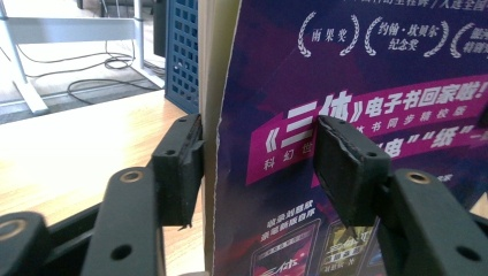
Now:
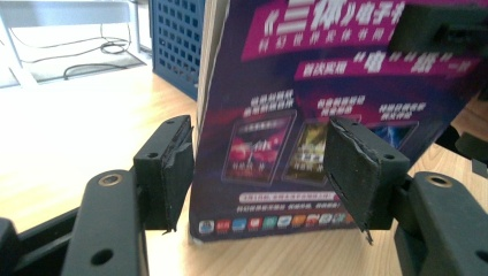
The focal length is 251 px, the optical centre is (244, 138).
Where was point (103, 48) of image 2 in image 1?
[106, 64]
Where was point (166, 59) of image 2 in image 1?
[179, 86]
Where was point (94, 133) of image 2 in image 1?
[109, 165]
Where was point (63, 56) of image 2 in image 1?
[68, 71]
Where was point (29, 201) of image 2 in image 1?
hidden
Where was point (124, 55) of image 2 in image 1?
[128, 71]
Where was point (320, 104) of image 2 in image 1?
hidden
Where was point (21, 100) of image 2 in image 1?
[34, 129]
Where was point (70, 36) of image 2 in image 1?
[75, 51]
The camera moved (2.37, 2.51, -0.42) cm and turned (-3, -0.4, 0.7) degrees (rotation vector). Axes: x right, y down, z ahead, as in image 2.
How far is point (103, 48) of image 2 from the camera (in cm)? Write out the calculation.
Same point in image 1: (106, 64)
Lens distortion: small
With the camera's turn undone = (106, 64) rotated by (3, 0.4, -0.7) degrees = (105, 52)
Disparity in y = 52 − 48 = 4 px, too small to triangulate
Estimated depth ≈ 188.2 cm
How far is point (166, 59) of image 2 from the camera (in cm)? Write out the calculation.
Same point in image 1: (179, 86)
Lens distortion: small
With the camera's turn undone = (179, 86) rotated by (3, 0.4, -0.7) degrees = (179, 73)
Disparity in y = 73 − 59 = 14 px
Pixels from centre = 73 − 138 = -65 px
Depth = (focal length × move down − pixels from centre × move ahead) / disparity = (251 × 2.51 − (-65) × (-0.42)) / 14 = (630.01 − 27.3) / 14 = 602.71 / 14 = 43.1 cm
